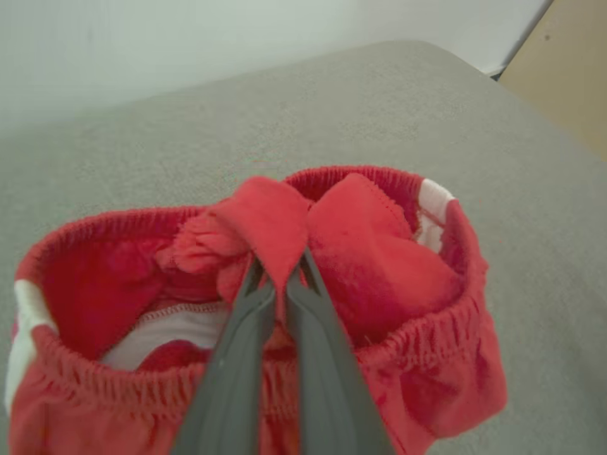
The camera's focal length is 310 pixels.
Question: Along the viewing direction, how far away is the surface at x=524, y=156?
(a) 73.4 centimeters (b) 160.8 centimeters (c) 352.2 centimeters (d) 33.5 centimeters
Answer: d

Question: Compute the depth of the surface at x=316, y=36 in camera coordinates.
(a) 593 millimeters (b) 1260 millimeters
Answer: a

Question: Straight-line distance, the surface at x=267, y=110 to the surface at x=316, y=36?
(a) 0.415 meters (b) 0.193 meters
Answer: a

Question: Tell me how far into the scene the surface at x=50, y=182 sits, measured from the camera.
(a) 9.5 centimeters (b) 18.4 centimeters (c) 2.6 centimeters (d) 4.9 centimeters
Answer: b

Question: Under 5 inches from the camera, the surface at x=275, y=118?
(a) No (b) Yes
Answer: a

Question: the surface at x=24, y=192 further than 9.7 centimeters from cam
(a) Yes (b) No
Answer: a

